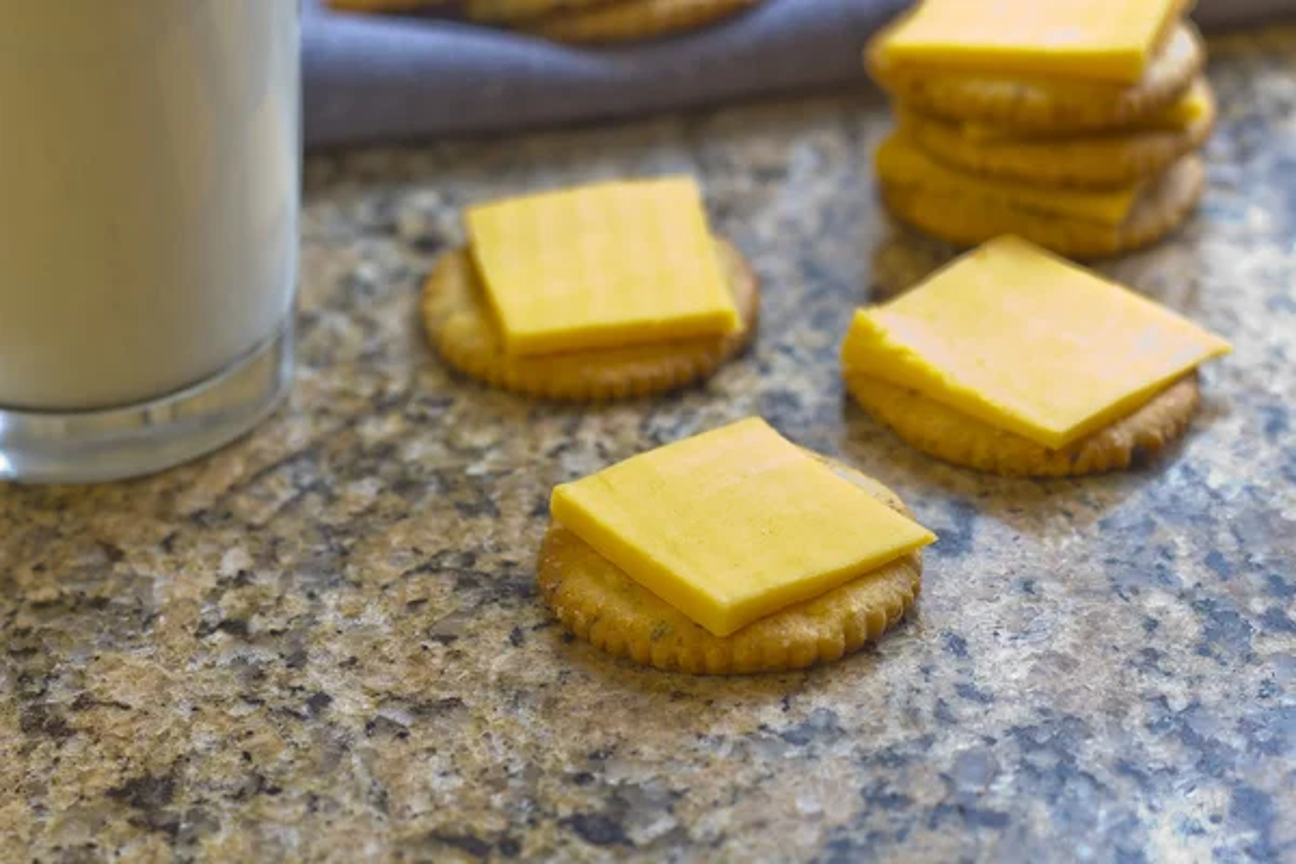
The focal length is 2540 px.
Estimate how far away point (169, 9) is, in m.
0.299
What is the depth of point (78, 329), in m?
0.320
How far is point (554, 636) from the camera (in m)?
0.318
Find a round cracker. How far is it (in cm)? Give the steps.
Location: (733, 653)
Opposite edges: (556, 610), (910, 605)
Span in pixels = √((910 - 556)² + (610 - 605)²) = 354 px
Actual span ≈ 4.3 cm
Depth = focal length × actual span / span in pixels = 2540 × 4.3 / 354 = 30.9 cm
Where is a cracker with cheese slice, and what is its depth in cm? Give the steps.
Location: (729, 554)
Opposite edges: (543, 554), (919, 558)
Span in pixels = √((919 - 543)² + (558 - 554)²) = 376 px
Actual span ≈ 4.7 cm
Depth = focal length × actual span / span in pixels = 2540 × 4.7 / 376 = 31.8 cm
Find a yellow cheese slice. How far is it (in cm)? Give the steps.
Location: (1029, 342)
Opposite edges: (852, 329), (1227, 351)
Span in pixels = √((1227 - 852)² + (351 - 329)²) = 376 px
Actual span ≈ 5.2 cm
Depth = focal length × actual span / span in pixels = 2540 × 5.2 / 376 = 35.1 cm
